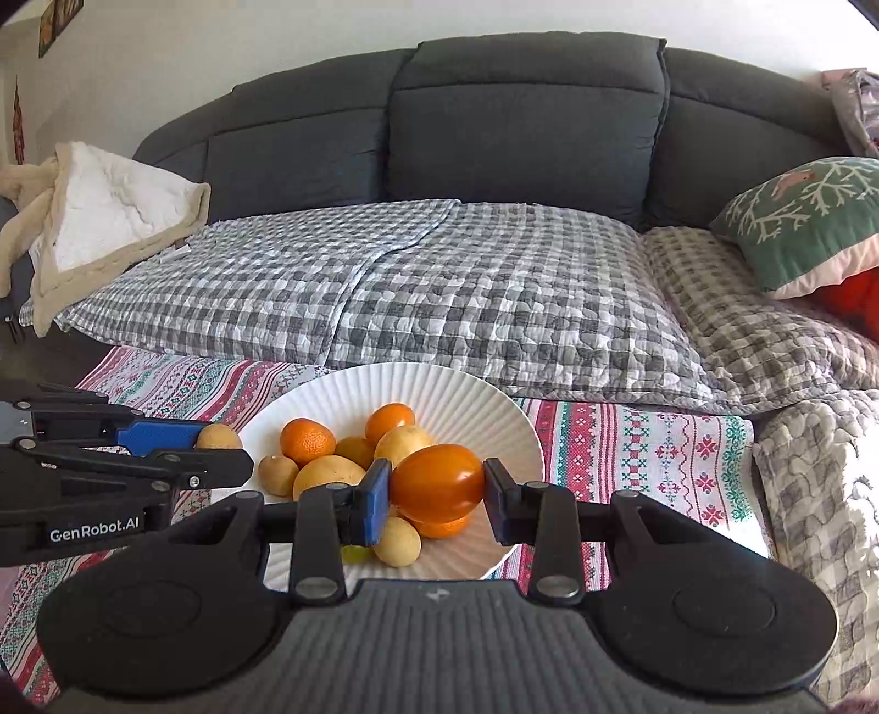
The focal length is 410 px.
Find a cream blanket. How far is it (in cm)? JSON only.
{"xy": [102, 236], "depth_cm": 81.6}
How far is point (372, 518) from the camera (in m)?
0.10
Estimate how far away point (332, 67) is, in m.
0.82
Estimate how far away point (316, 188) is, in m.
0.86
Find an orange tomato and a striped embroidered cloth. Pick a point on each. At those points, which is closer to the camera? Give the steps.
Orange tomato: pixel (438, 484), depth: about 13.0 cm
Striped embroidered cloth: pixel (691, 462), depth: about 24.9 cm
Compare the depths: 13.0 < 24.9
Closer: orange tomato
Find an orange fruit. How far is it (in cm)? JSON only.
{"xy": [306, 440], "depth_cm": 25.3}
